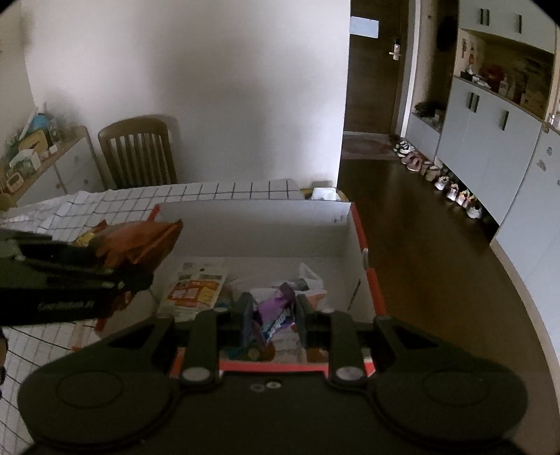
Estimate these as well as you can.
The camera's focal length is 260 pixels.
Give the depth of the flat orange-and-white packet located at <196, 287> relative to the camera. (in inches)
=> About 13.7 in from the camera.
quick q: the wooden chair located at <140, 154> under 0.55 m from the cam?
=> no
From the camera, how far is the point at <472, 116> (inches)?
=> The point at <472, 116> sits about 54.6 in away.
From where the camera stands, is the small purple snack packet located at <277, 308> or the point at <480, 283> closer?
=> The nearer one is the small purple snack packet located at <277, 308>.
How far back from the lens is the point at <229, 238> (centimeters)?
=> Estimated at 39.2 cm.
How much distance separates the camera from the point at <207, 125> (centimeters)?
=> Looks like 109.6 cm.
